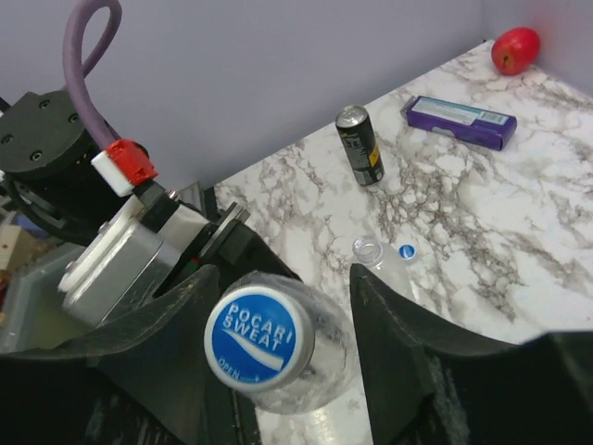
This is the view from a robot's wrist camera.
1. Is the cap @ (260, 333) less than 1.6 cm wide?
No
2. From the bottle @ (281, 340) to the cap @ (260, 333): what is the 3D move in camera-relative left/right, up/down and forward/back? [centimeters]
0.6 cm to the left, 0.2 cm up, 0.1 cm forward
